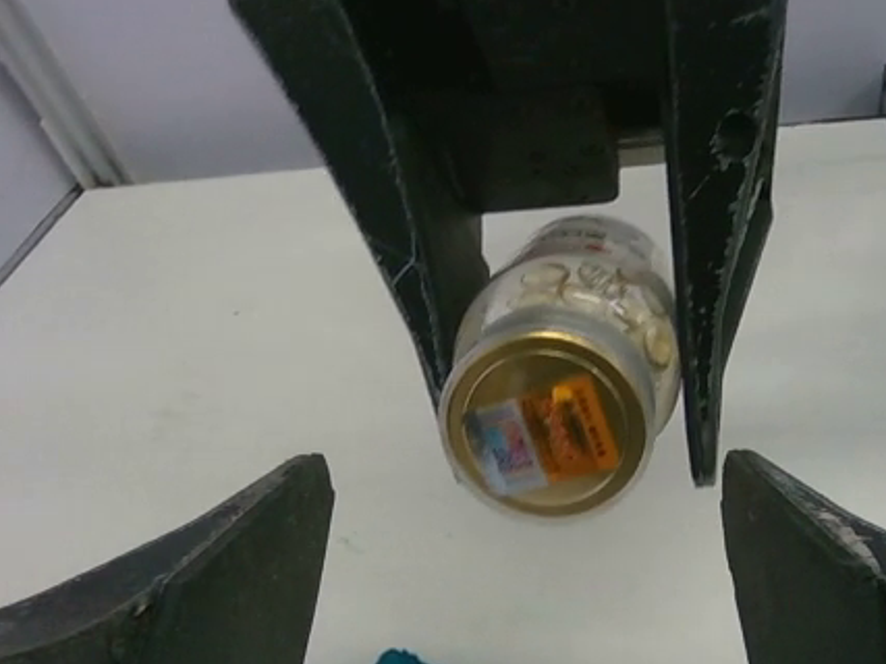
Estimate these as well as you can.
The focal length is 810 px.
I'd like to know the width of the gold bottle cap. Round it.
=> 4 cm
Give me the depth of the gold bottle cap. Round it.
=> 14 cm
